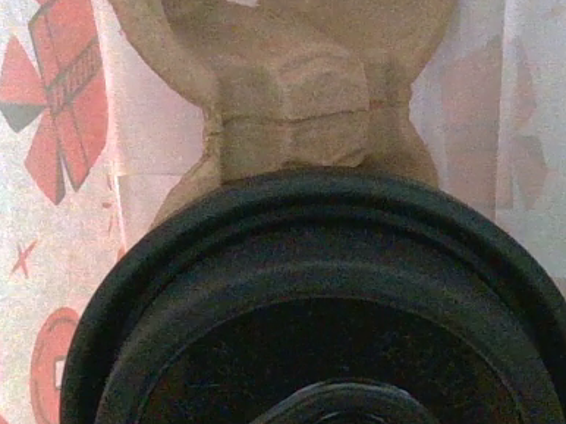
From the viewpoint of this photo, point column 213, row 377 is 7.7 cm away.
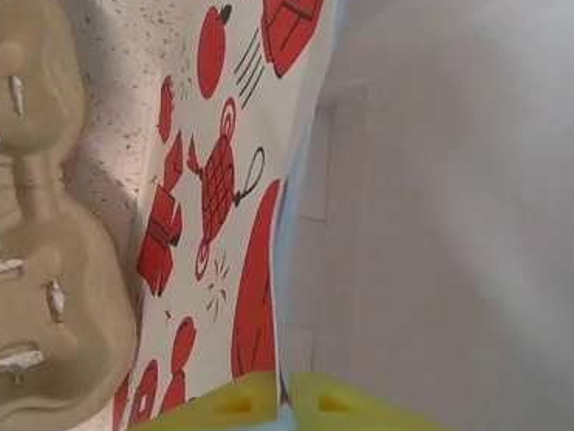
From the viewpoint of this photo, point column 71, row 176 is 31.4 cm away.
